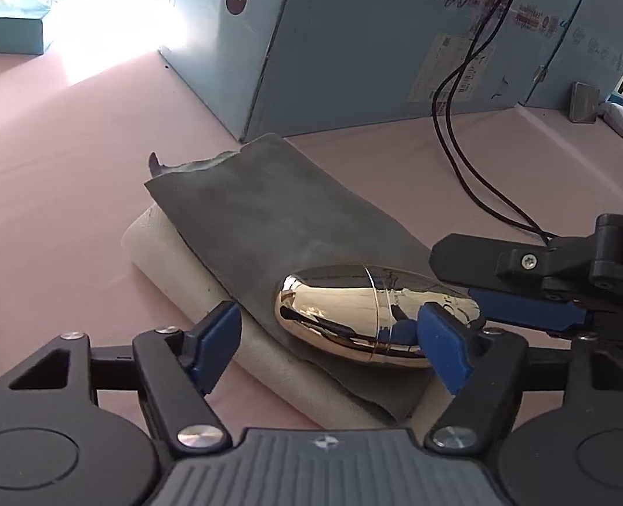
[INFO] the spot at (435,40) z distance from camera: 0.345 m.
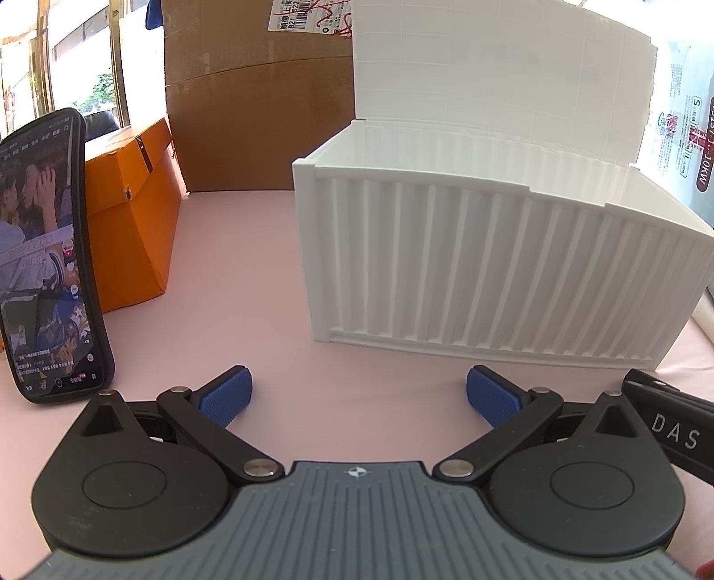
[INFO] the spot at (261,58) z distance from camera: 0.259 m.
